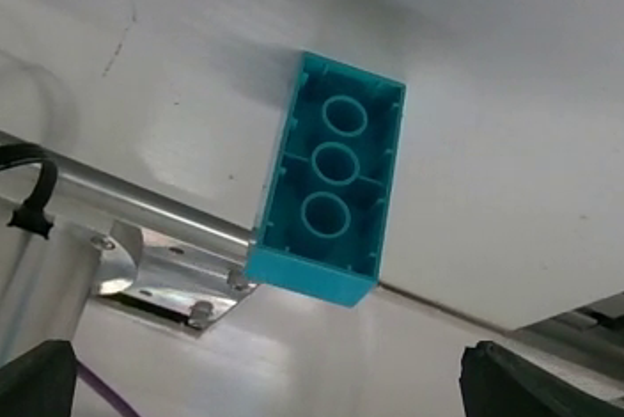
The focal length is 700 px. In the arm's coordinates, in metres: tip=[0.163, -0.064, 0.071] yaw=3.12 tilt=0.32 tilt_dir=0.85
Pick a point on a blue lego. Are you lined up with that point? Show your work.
Blue lego: pixel (319, 236)
Where the gripper would land: (334, 42)
Offset right in the picture ~ 0.006 m, ignoring height (the point only appears left of the landing spot because of the viewpoint)
Offset up in the picture ~ -0.012 m
Picture right, in the arm's axes = (cos(yaw), sin(yaw)) = (cos(3.12), sin(3.12)) = (-1.000, 0.022)
Picture up, in the arm's axes = (-sin(yaw), cos(yaw)) = (-0.022, -1.000)
Move = offset right * picture right + offset up * picture up = 0.006 * (-1.000, 0.022) + (-0.012) * (-0.022, -1.000) = (-0.006, 0.012) m
Target = tip + move = (0.163, -0.064) + (-0.006, 0.012) = (0.157, -0.052) m
Distance to move = sqrt((-0.006)**2 + 0.012**2) = 0.013 m
Lined up (within 0.02 m)? 0.013 < 0.02, so yes
